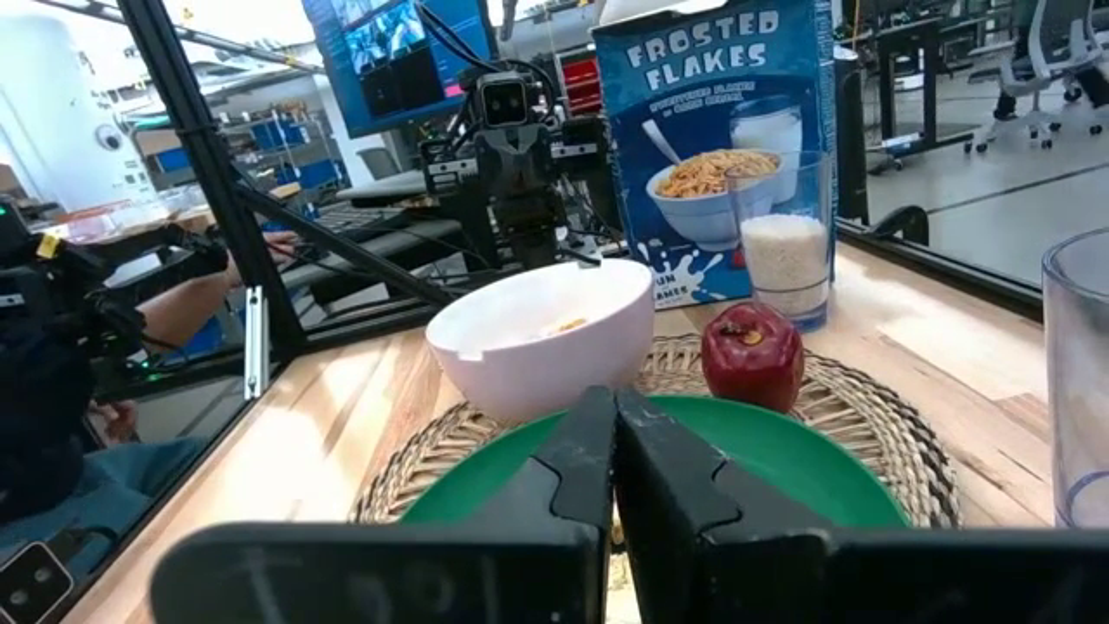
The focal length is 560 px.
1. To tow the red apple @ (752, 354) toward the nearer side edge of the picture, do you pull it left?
No
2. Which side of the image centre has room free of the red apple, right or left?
Left
